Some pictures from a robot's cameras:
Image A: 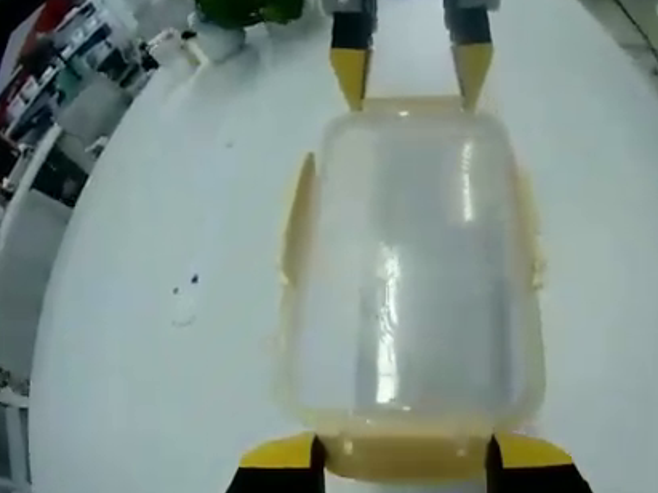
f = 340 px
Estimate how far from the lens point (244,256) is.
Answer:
37.1 cm
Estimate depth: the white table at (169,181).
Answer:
52.7 cm
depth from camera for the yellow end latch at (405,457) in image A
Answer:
10.6 cm
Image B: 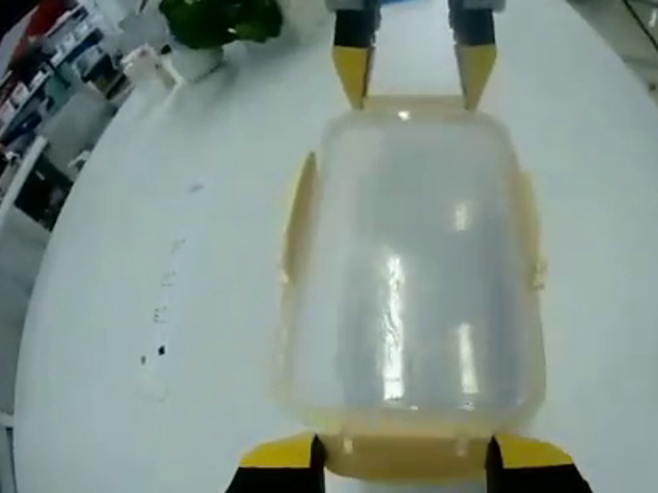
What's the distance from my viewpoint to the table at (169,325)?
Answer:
34.4 cm
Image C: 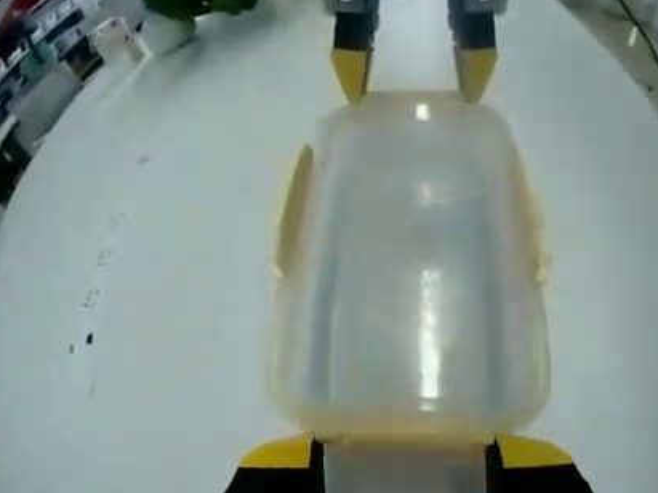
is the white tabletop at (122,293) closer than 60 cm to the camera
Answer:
yes
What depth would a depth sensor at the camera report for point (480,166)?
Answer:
20.7 cm
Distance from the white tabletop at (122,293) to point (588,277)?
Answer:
37.8 cm
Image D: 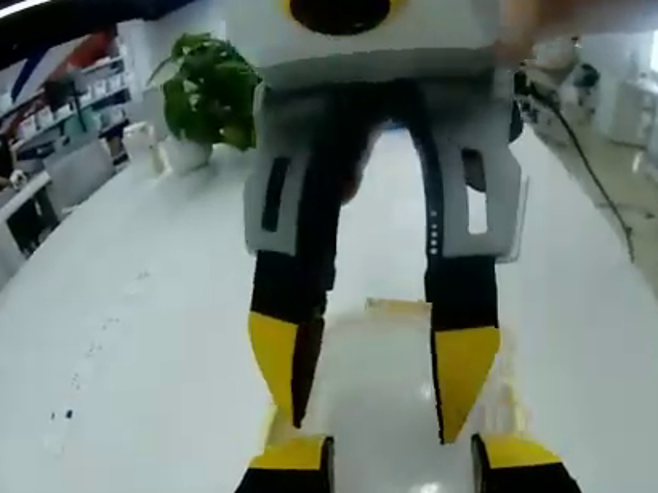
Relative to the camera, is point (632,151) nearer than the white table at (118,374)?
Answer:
no
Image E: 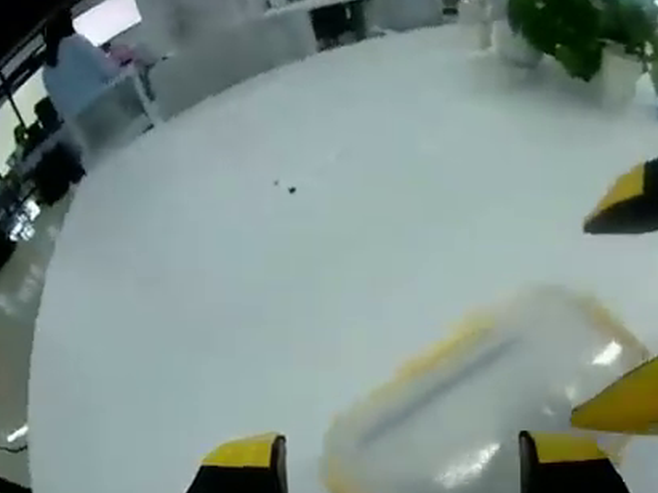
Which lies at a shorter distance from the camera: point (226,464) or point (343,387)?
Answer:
point (226,464)
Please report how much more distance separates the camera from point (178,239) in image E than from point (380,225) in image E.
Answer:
8.6 cm
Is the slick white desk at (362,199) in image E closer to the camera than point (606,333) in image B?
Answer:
no
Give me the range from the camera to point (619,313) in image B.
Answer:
18.4 cm
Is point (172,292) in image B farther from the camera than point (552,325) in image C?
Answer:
yes
